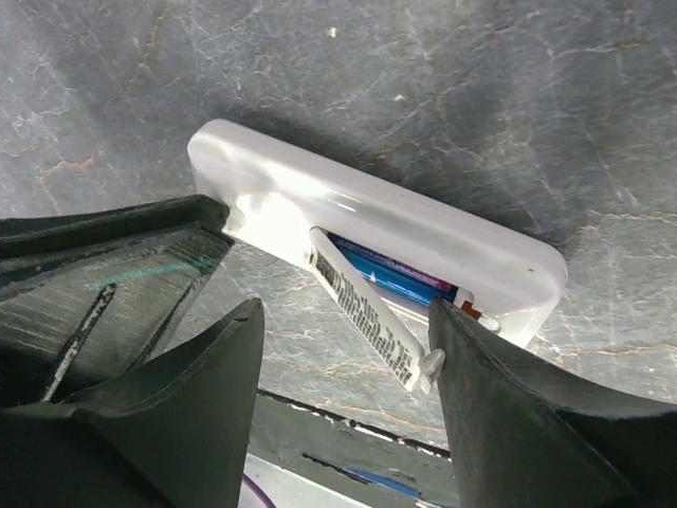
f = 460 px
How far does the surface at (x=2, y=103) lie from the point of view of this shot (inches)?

Around 9.9 in.

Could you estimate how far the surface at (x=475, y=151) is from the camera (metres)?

Looks like 0.130 m.

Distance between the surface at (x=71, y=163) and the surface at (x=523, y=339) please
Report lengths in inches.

Approximately 9.7 in.

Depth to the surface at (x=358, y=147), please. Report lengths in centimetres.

Around 15.0 cm.

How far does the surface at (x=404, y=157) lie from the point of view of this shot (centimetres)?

Depth: 14.3 cm.

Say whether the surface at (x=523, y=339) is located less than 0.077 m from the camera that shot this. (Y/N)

N.

